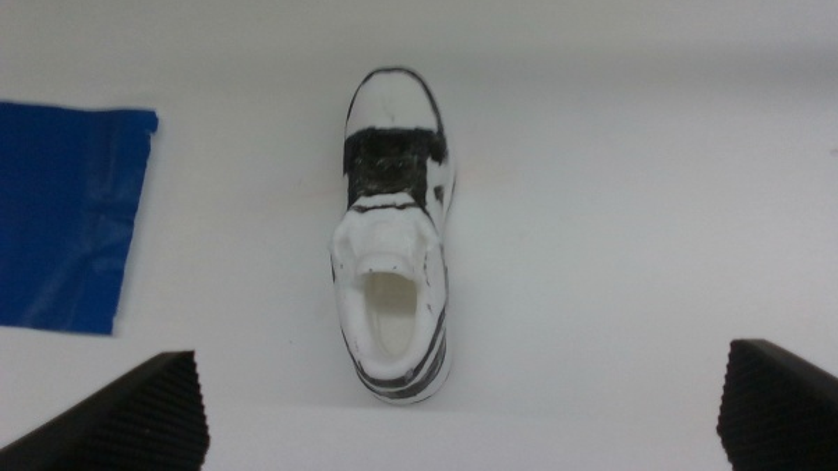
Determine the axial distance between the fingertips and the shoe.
Still 14 cm.
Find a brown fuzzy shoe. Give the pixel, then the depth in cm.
I can't find the brown fuzzy shoe in this picture.
